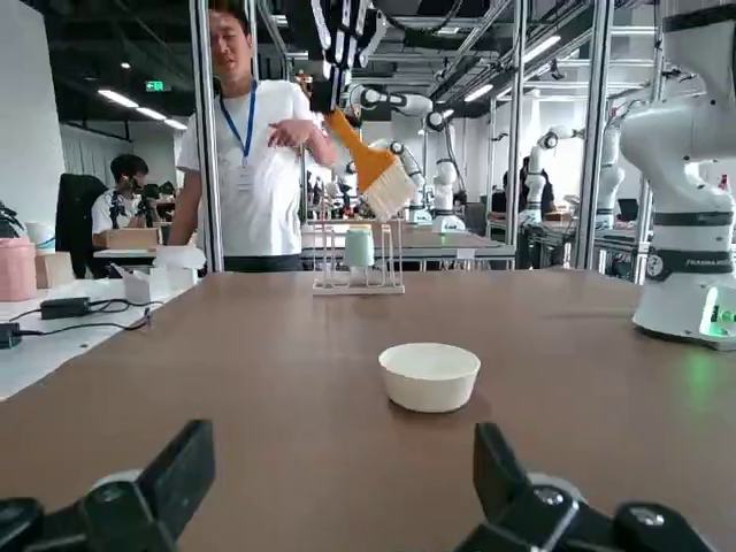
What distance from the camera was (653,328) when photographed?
746mm

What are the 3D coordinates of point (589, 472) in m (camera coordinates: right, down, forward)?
(0.192, 0.166, 0.387)

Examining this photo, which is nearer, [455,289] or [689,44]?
[689,44]

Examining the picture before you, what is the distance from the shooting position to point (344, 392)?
0.55 m

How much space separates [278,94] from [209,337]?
1079 mm

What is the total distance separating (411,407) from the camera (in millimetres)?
494

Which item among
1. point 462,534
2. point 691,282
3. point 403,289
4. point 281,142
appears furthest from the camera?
point 281,142

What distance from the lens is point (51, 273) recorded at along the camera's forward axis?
1.24 meters

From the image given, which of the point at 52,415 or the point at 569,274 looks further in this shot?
the point at 569,274

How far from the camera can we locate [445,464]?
40.1 centimetres

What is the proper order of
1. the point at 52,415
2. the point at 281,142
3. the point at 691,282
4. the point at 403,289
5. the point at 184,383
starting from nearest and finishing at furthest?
the point at 52,415 → the point at 184,383 → the point at 691,282 → the point at 403,289 → the point at 281,142

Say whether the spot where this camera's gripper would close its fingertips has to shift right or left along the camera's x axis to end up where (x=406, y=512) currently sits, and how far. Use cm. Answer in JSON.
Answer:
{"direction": "right", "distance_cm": 3.6}

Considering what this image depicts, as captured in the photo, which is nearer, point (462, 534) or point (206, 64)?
point (462, 534)

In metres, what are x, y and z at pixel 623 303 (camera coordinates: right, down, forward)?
(0.559, 0.045, 0.976)

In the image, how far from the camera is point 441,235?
8.310 ft

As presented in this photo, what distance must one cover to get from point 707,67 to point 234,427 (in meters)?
0.77

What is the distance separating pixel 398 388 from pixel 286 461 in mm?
146

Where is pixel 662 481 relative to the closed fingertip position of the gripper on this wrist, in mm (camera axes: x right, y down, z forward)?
(256, 118, 218)

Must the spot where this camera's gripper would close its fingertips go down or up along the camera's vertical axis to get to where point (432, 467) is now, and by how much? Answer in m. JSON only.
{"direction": "down", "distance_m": 0.114}

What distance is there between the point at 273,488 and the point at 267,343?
379 millimetres

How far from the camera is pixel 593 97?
1.47m

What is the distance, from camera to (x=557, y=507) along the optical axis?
0.299 ft

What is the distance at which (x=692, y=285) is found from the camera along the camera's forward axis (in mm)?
700

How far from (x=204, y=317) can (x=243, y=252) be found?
769 mm

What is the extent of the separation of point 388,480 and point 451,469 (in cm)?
5.8

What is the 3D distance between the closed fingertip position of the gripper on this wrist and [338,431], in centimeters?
31.8

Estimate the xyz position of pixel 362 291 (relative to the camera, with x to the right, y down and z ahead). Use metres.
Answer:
(-0.017, 0.022, 1.094)
